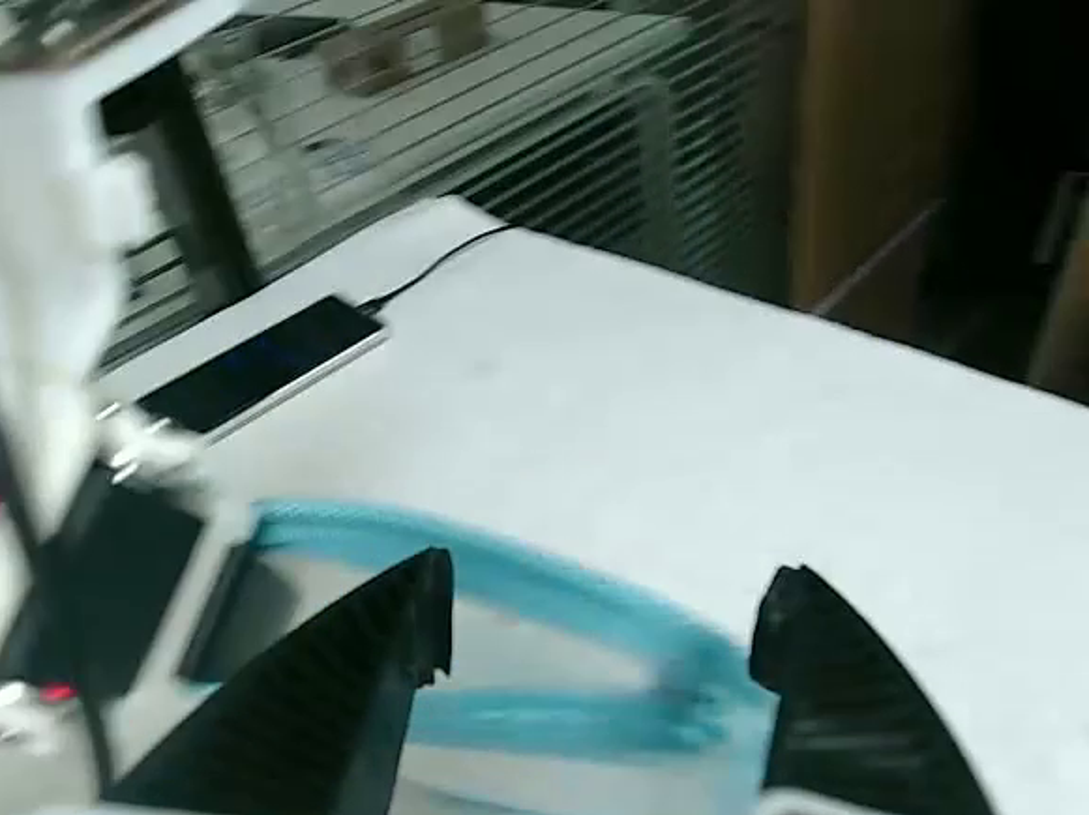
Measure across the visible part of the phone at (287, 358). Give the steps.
Real size: about 14.5 cm
Edge pixels: (174, 421), (366, 315)
Size in the image = sqrt((366 - 174)^2 + (421 - 315)^2) = 219 px
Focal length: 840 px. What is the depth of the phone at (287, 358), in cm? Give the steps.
Depth = focal length * real size / size in the image = 840 * 14.5 / 219 = 55.6 cm
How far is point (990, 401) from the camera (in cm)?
43.8
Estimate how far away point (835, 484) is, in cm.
41.0
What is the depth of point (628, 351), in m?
0.513
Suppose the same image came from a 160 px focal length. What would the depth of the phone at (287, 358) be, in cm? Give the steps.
Depth = focal length * real size / size in the image = 160 * 14.5 / 219 = 10.6 cm
